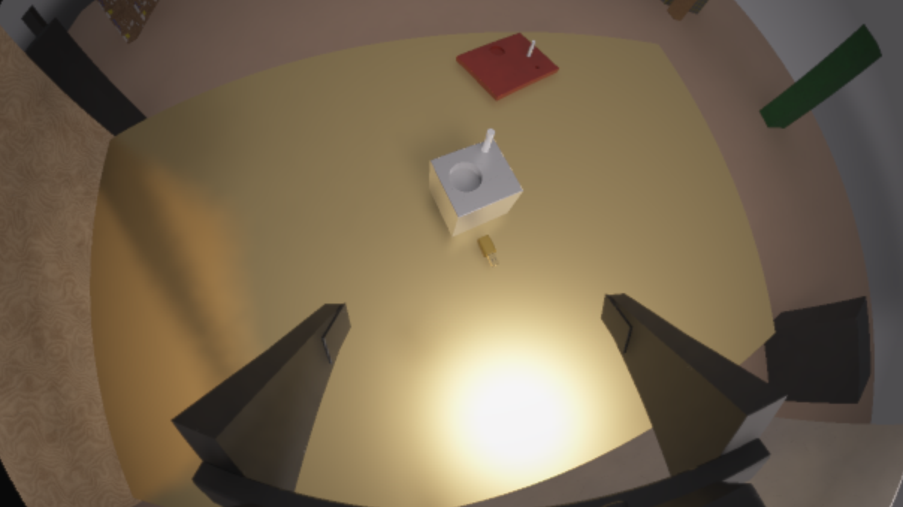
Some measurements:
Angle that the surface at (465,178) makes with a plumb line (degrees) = 89
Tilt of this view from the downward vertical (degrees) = 13
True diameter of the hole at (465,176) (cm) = 3
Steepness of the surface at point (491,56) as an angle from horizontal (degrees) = 7
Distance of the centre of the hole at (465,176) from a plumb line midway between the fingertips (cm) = 13
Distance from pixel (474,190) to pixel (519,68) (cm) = 23
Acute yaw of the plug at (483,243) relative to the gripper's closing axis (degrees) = 67
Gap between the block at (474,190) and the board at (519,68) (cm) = 10
